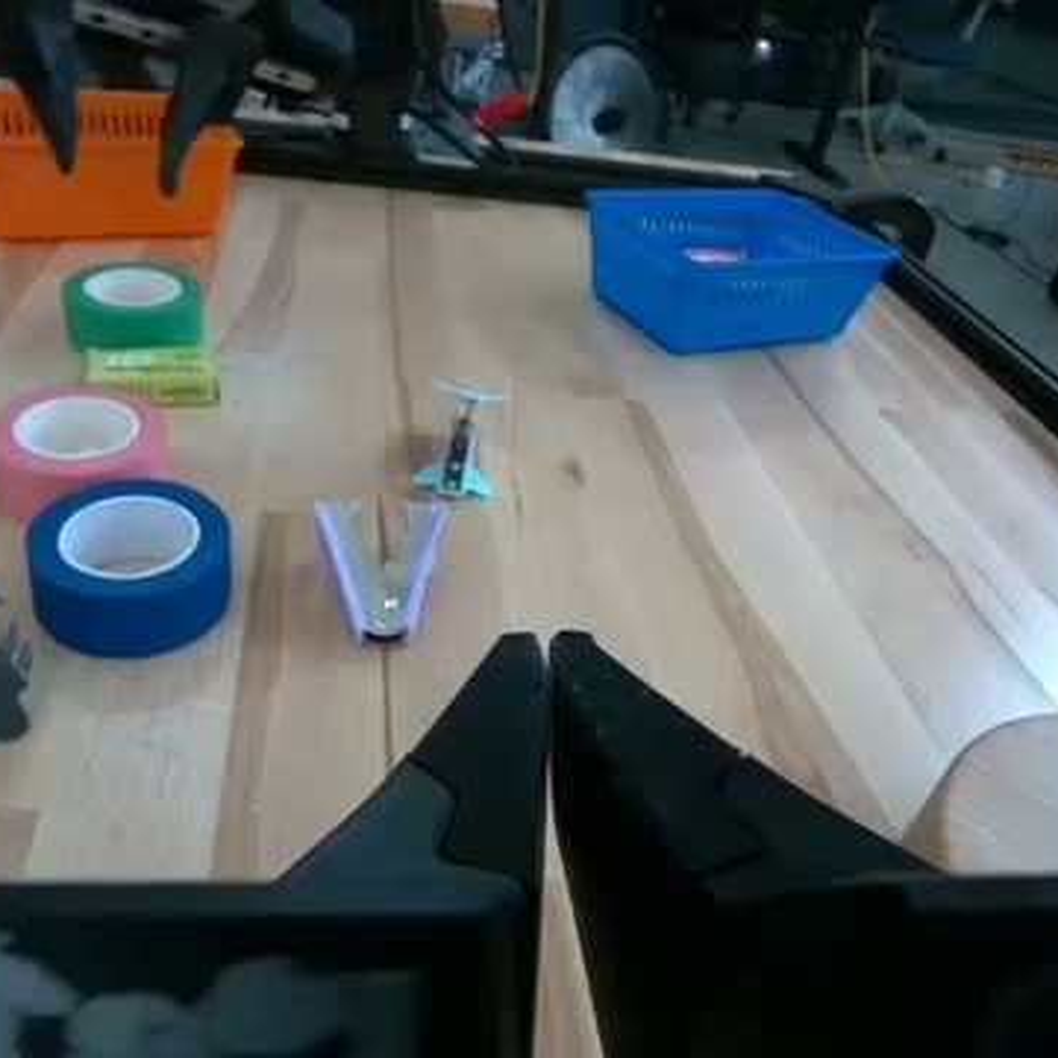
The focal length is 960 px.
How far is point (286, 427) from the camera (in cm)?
40.4
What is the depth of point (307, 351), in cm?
46.3
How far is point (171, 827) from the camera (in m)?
0.241
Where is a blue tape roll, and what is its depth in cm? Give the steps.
Position in the image: (130, 542)
Edge pixels: (30, 568), (230, 568)
Apparent size = 230 - 30 = 200 px
True size ~ 5.6 cm
Distance = focal length * true size / apparent size = 960 * 5.6 / 200 = 26.9 cm
